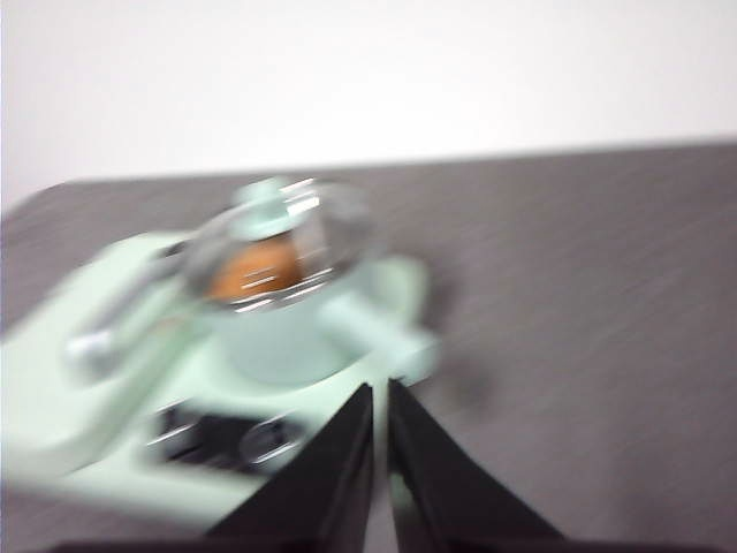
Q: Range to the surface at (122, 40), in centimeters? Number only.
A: 79.5
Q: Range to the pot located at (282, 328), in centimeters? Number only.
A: 36.1
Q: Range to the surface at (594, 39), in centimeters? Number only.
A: 63.1
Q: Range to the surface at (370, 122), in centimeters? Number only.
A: 77.3
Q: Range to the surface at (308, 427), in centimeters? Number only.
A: 35.1
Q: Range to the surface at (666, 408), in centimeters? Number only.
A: 38.6
